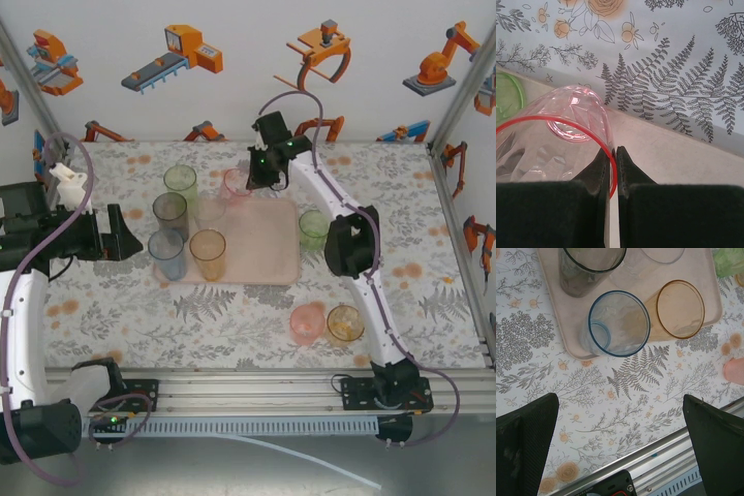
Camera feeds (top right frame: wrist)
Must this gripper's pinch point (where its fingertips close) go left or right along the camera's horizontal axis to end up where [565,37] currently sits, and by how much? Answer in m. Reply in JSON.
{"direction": "left", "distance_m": 0.053}

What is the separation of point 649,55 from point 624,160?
0.116 meters

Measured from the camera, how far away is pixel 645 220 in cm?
3.2

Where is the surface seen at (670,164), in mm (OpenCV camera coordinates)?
(51, 41, 208)

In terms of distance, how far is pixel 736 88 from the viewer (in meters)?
0.170

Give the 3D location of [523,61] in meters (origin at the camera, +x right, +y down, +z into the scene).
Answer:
(-0.115, -0.075, 0.239)

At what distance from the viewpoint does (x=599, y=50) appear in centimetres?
20.2

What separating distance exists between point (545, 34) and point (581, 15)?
4.8 centimetres

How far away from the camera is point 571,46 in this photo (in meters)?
0.212

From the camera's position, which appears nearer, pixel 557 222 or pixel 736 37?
pixel 557 222

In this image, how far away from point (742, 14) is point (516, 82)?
23.7 cm

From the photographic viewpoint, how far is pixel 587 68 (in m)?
0.212

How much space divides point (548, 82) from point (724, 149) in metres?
0.198

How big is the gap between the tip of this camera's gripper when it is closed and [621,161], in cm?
4.2

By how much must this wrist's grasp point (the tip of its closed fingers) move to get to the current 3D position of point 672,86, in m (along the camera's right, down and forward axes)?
(0.052, -0.053, 0.039)

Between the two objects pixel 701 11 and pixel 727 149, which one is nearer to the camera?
pixel 701 11

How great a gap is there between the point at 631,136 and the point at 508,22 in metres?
0.193

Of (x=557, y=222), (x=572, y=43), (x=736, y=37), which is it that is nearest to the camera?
(x=557, y=222)

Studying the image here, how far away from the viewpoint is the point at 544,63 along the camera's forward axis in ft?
0.752

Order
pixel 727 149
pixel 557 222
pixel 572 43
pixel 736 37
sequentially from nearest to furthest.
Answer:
pixel 557 222
pixel 736 37
pixel 727 149
pixel 572 43

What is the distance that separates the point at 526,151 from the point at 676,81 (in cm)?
14.2

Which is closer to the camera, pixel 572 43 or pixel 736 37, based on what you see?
pixel 736 37

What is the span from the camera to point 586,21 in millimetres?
198

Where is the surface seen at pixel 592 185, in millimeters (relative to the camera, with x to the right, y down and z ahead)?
(-10, 23, 76)

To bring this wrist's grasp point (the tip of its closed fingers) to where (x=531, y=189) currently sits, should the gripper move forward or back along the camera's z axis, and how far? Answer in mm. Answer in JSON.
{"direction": "back", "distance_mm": 115}

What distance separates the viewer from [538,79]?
237mm

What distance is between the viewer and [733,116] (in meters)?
0.177
